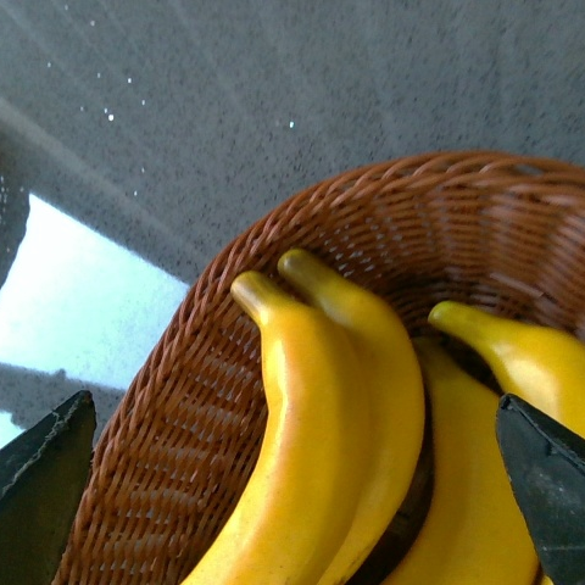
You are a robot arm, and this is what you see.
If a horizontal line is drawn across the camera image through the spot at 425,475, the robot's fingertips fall above it.
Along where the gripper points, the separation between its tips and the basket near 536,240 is 10.2 centimetres.
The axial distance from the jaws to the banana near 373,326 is 8.7 centimetres.
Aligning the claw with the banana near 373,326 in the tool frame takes 3.9 centimetres right and 3.7 centimetres down.
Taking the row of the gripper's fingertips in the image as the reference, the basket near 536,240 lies above it.
